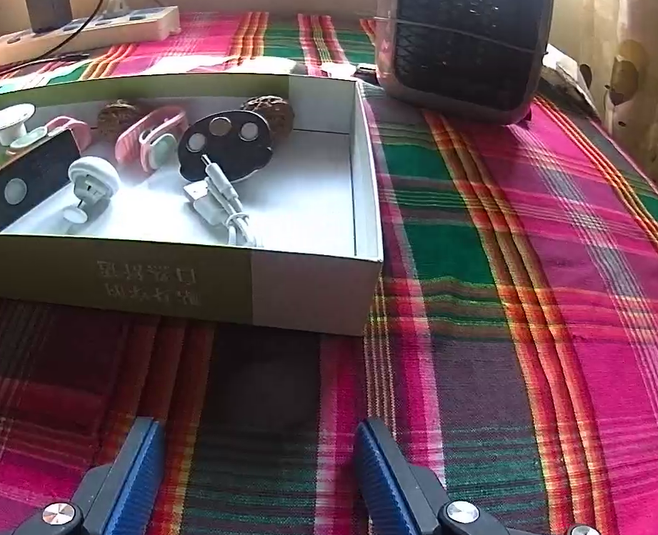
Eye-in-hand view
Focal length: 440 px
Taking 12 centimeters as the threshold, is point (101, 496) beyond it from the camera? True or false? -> false
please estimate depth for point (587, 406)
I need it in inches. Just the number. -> 5.5
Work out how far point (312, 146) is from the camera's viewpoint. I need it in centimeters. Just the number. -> 23.3
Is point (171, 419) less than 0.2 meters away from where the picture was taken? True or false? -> true
